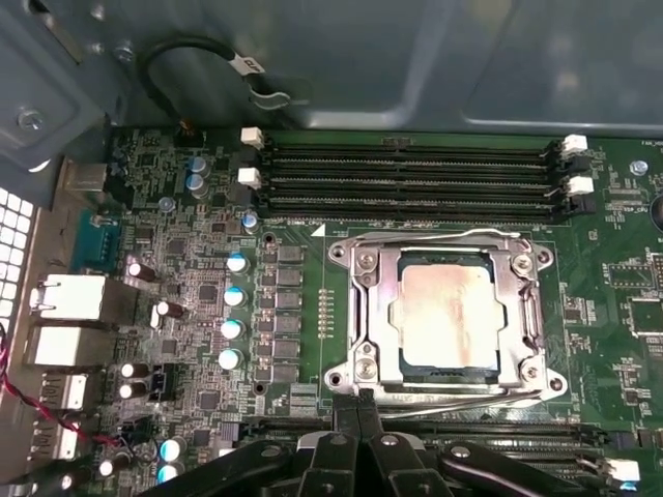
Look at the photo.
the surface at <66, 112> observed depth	13.8cm
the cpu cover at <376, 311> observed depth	17.6cm
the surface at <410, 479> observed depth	8.8cm
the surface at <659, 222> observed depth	19.1cm
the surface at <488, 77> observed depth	16.7cm
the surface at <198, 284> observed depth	18.5cm
